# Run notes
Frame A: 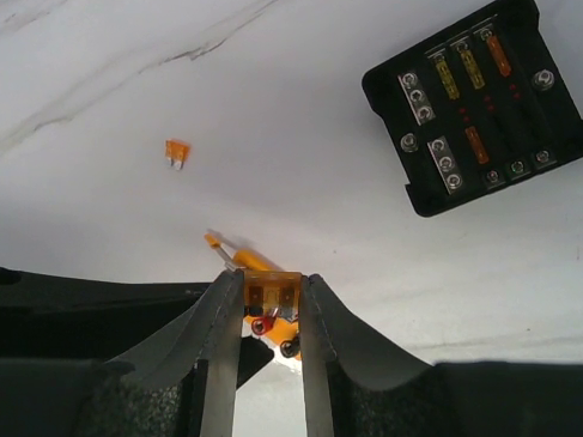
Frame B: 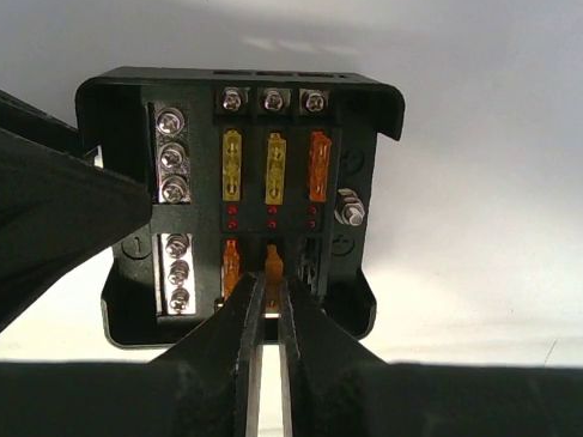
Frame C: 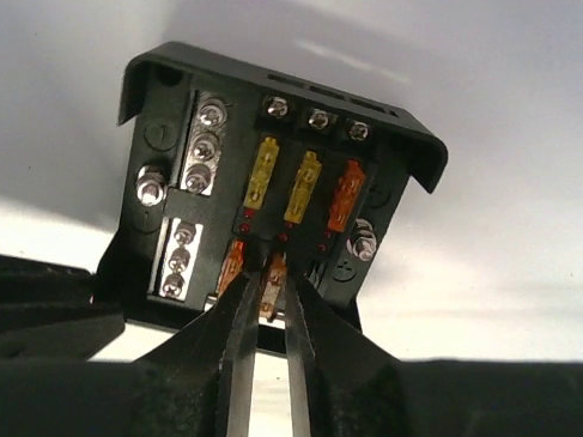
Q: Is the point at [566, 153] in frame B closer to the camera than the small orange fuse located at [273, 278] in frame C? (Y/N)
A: N
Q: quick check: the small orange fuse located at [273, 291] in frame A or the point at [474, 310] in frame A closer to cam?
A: small orange fuse located at [273, 291] in frame A
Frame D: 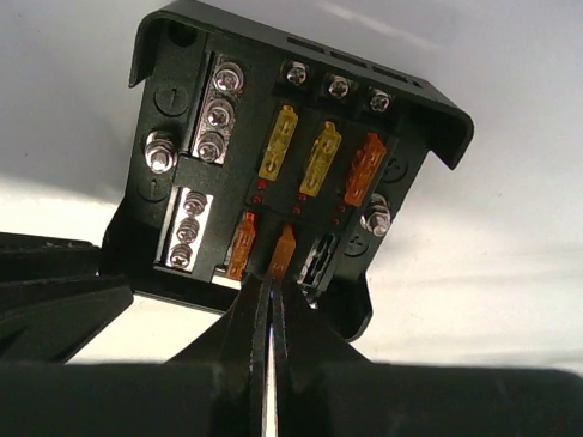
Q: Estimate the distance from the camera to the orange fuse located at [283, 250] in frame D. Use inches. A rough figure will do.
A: 5
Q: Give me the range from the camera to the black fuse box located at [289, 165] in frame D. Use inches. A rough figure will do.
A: 5
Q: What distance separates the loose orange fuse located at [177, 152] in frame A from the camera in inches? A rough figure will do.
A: 14
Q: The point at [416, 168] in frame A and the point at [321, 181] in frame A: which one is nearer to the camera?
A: point at [416, 168] in frame A
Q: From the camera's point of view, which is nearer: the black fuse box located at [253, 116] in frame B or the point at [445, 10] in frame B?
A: black fuse box located at [253, 116] in frame B
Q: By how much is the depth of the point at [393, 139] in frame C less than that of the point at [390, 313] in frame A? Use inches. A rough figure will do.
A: 6
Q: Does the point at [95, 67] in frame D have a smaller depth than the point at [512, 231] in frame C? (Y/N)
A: Y
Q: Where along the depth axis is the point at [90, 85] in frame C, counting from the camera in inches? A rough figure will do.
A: 6
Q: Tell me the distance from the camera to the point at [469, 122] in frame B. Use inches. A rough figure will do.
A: 7
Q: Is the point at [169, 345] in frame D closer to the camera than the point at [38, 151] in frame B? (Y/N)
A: N
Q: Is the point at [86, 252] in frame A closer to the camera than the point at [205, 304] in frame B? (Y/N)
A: N
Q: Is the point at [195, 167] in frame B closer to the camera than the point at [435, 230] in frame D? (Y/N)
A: Y
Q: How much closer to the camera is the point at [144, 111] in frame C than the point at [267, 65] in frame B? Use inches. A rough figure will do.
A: 1
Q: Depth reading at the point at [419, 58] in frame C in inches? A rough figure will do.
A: 6
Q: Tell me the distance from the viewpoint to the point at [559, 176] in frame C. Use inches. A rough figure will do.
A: 7
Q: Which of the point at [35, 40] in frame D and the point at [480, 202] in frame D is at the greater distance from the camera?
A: point at [480, 202] in frame D
